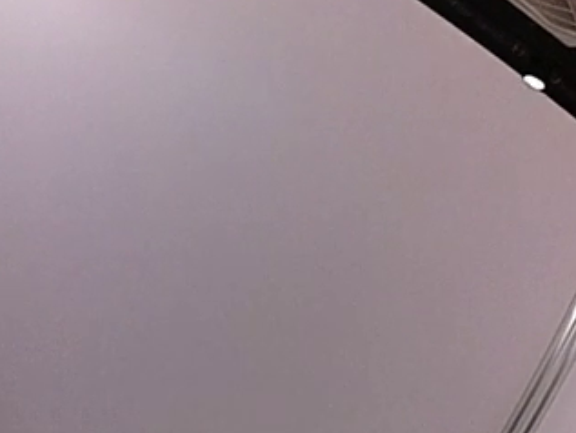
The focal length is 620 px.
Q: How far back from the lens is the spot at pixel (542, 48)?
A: Roughly 311.1cm.
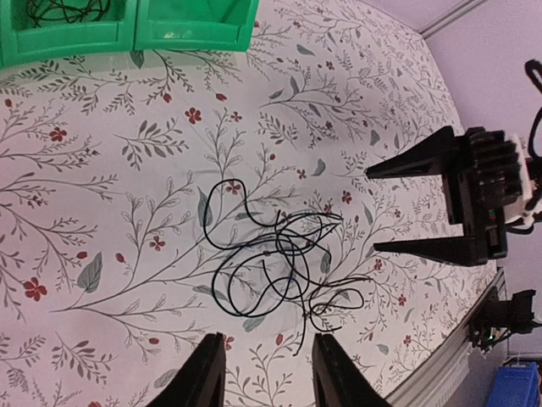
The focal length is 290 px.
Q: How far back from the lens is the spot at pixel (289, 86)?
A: Roughly 33.5cm.
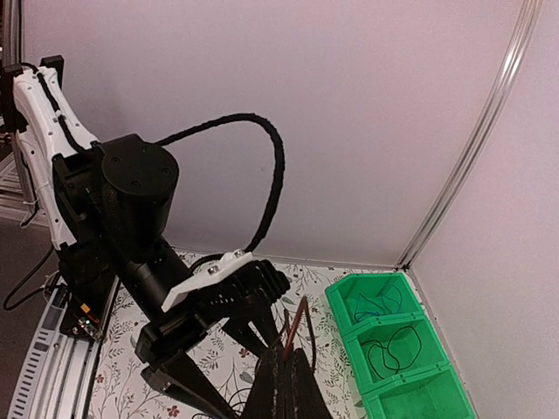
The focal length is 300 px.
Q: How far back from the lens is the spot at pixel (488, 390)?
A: Roughly 43.7cm.
